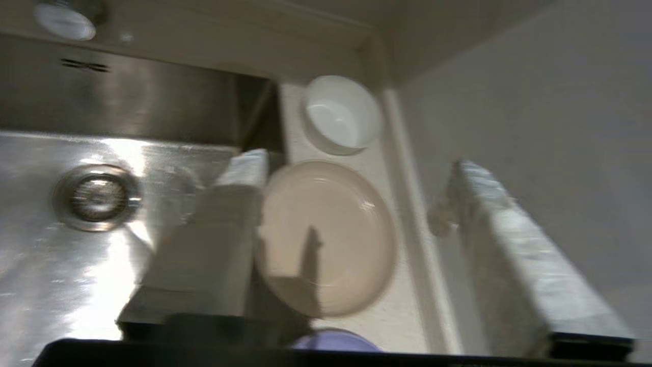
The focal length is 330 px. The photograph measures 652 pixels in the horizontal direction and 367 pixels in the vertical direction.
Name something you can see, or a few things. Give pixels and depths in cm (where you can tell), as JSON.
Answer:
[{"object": "beige plate", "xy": [331, 234]}, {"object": "white bowl", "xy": [341, 112]}, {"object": "lavender plate", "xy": [336, 342], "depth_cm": 36.2}]

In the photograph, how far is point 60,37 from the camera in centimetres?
38.6

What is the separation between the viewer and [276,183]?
1.366 feet

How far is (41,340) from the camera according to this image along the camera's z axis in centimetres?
44.2
